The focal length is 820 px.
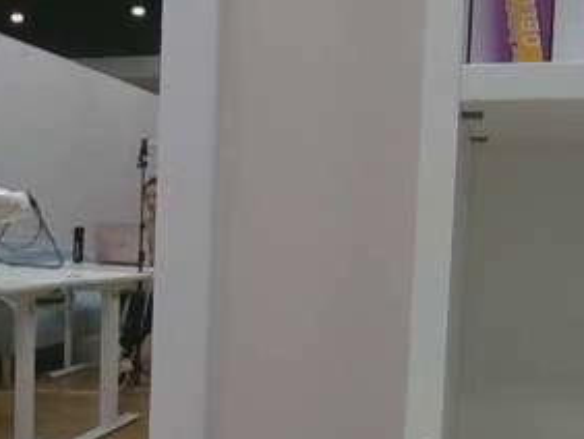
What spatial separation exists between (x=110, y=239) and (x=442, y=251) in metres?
4.099

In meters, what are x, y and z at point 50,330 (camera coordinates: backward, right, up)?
(-4.531, -1.393, -0.636)

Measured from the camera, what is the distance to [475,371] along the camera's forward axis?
25.39 inches

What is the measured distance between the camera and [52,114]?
5.525 metres

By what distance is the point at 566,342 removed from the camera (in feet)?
2.066

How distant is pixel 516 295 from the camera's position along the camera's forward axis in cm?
63.7

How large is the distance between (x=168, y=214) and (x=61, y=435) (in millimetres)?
2982

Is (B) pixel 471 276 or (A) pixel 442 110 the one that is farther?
(B) pixel 471 276

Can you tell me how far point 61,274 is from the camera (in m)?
3.359

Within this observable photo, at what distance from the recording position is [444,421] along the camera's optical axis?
1.379ft

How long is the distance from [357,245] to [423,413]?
0.269 metres

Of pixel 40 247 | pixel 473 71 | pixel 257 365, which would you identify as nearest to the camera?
pixel 473 71

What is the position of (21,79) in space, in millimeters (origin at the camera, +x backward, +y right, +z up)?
(-5226, -1779, 918)

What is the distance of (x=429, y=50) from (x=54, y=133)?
542.8cm

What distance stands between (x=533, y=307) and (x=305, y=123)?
0.228m

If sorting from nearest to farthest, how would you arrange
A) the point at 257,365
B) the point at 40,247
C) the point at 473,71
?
1. the point at 473,71
2. the point at 257,365
3. the point at 40,247

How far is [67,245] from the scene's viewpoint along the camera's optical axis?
547.9 cm

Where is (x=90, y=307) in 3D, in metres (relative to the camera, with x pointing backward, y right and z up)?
(-4.851, -1.241, -0.537)

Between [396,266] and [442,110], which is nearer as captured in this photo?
[442,110]

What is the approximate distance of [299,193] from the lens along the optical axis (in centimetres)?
68.4

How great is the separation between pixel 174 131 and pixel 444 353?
370 mm

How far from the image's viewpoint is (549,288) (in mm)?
632

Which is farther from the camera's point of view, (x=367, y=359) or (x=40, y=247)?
(x=40, y=247)
